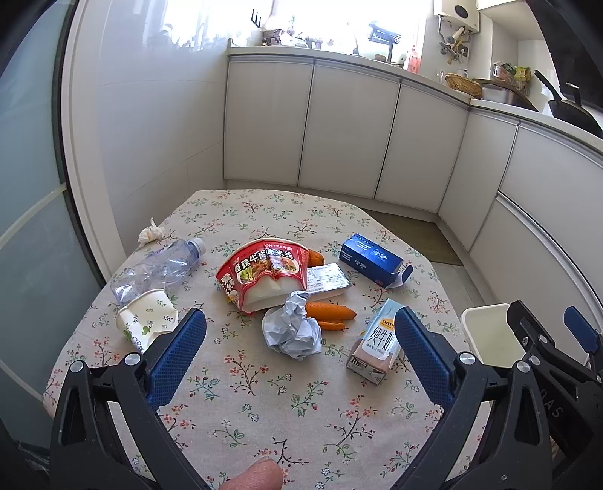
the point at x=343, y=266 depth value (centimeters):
41.7
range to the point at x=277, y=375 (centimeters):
24.1
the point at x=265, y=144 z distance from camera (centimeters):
103.7
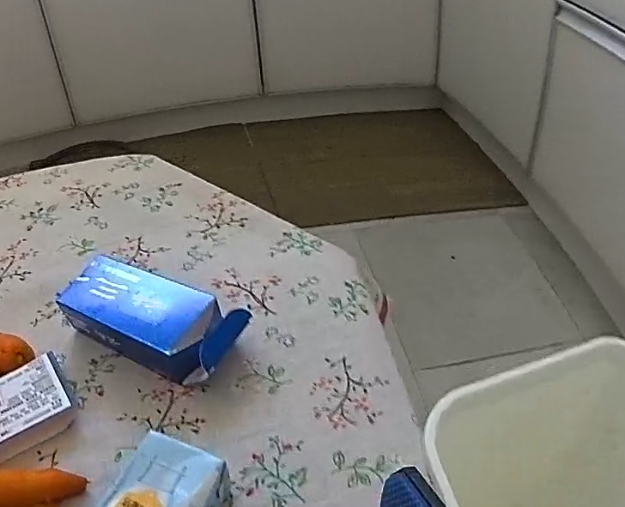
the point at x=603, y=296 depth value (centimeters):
76.1
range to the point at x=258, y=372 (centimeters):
34.5
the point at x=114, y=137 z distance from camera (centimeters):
109.0
